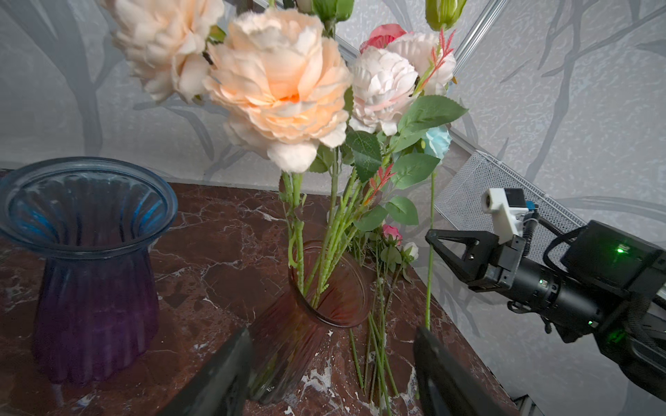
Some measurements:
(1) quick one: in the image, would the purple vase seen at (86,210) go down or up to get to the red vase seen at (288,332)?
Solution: down
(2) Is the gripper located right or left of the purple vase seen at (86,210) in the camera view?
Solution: right
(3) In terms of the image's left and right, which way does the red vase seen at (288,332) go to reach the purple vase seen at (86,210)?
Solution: left
